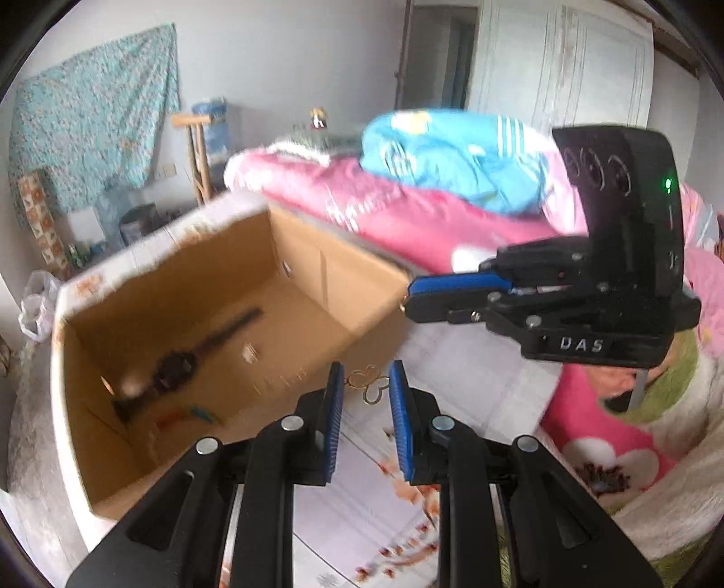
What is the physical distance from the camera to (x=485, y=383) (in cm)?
27.8

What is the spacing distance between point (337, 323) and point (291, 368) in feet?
0.271

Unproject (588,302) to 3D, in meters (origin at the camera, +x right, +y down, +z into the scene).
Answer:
(0.114, -0.001, 0.106)

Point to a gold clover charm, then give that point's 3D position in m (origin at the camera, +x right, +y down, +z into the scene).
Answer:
[369, 385], at (0.007, 0.083, 0.280)

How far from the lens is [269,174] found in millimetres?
651

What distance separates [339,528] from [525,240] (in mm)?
570

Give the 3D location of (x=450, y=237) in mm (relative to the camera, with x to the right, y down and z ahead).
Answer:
(148, -113, 440)

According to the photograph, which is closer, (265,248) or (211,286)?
(211,286)

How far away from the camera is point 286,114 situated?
5.918 feet

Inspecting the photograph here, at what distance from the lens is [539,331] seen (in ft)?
0.346

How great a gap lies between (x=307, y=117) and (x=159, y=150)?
1.252 metres

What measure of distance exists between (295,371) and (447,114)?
80.8 cm

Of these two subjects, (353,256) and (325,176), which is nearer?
(353,256)

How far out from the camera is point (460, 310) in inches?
5.86

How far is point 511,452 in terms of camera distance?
6.3 centimetres

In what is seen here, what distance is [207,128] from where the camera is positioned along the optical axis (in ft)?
4.292

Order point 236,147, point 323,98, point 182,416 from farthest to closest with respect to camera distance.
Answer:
point 323,98 → point 236,147 → point 182,416

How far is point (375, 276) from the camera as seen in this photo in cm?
25.1
